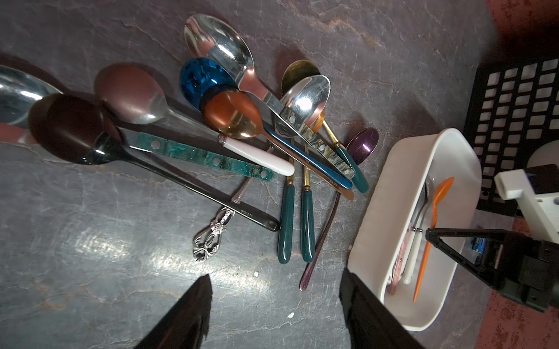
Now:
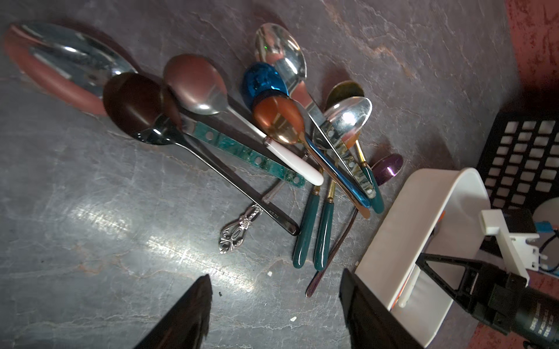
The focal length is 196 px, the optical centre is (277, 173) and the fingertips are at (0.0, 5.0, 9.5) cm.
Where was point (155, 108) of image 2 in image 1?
[91, 127]
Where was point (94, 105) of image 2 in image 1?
[23, 135]
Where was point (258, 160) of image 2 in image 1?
[216, 161]
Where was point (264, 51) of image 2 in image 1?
[196, 44]
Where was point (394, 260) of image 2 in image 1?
[385, 237]
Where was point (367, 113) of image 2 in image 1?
[328, 91]
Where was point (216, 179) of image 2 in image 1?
[177, 189]
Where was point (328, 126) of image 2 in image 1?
[287, 112]
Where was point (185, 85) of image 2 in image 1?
[122, 97]
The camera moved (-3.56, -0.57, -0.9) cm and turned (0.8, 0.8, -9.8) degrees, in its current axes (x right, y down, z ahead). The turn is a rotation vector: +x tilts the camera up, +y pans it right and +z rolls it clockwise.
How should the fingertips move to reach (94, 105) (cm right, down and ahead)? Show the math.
Same point in image 1: (23, 135)
Lens distortion: small
Without the rotation = (23, 135) rotated by (-0.8, -0.8, 9.8) degrees = (27, 94)
Parallax in x = 27 − 94 = -67 px
Pixels from centre = 27 − 277 = -250 px
Depth = (focal length × move right − pixels from centre × move ahead) ÷ parallax = (196 × (-3.56) − (-250) × (-0.9)) ÷ (-67) = (-697.76 − 225) ÷ (-67) = -922.76 ÷ (-67) = 13.8 cm
Right of the camera ≈ -12.9 cm
Down from the camera ≈ -4.5 cm
From the fingertips = (right, down, depth) − fingertips = (-12.9, -4.5, 13.8) − (0.0, 5.0, 9.5) = (-12.9, -9.5, 4.3) cm
Is that point where the fingertips would close? no
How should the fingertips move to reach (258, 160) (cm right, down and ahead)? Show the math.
Same point in image 1: (216, 161)
Lens distortion: small
Without the rotation = (216, 161) rotated by (-0.8, -0.8, 9.8) degrees = (216, 153)
Parallax in x = 216 − 258 = -42 px
Pixels from centre = 216 − 277 = -61 px
Depth = (focal length × move right − pixels from centre × move ahead) ÷ parallax = (196 × (-3.56) − (-61) × (-0.9)) ÷ (-42) = (-697.76 − 54.9) ÷ (-42) = -752.66 ÷ (-42) = 17.9 cm
Right of the camera = (x − centre x) × depth ÷ focal length = (258 − 277) × 17.9 ÷ 196 = -1.7 cm
Down from the camera = (y − centre y) × depth ÷ focal length = (160 − 173) × 17.9 ÷ 196 = -1.2 cm
From the fingertips = (right, down, depth) − fingertips = (-1.7, -1.2, 17.9) − (0.0, 5.0, 9.5) = (-1.7, -6.2, 8.4) cm
Is that point where the fingertips would close? no
